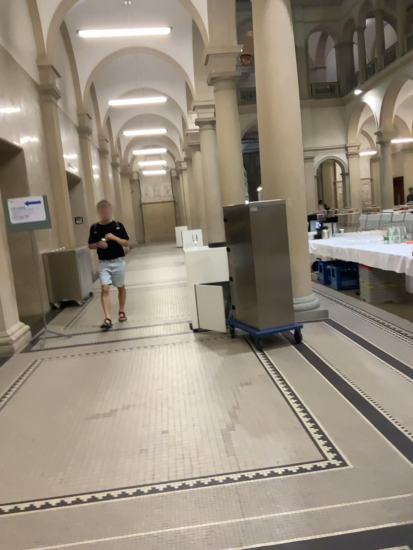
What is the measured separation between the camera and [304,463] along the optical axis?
255 centimetres

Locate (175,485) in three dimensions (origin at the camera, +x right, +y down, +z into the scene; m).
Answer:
(-0.17, 1.11, 2.45)

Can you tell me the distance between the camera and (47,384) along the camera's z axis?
165 inches

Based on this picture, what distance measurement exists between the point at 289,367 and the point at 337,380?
0.53m

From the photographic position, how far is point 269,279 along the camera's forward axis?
15.5 feet

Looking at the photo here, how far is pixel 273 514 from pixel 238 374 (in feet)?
6.37

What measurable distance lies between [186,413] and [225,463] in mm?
780

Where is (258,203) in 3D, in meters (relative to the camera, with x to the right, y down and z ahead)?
(0.52, -0.73, 4.67)

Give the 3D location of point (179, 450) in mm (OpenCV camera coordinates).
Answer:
(-164, 1068, 2815)

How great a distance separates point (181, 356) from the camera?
4.74 meters

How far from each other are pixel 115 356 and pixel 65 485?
2399mm

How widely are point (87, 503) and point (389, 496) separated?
1499mm

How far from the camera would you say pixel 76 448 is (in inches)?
117

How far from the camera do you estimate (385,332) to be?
4.78m

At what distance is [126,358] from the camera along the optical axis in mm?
4816

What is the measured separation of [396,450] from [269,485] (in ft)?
2.56

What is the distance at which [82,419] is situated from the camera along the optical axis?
11.1ft

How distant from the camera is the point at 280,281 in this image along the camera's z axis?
4746 mm
